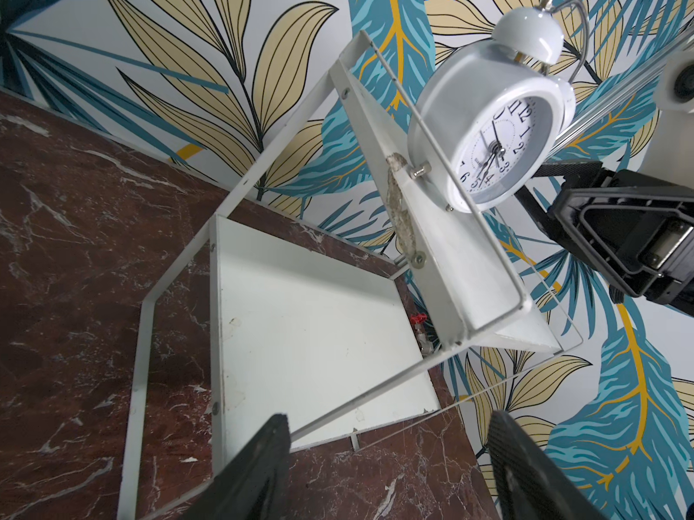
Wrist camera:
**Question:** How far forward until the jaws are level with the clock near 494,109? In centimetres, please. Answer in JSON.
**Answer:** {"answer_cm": 10.8}

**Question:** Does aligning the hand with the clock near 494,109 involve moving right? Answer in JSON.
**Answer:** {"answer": true}

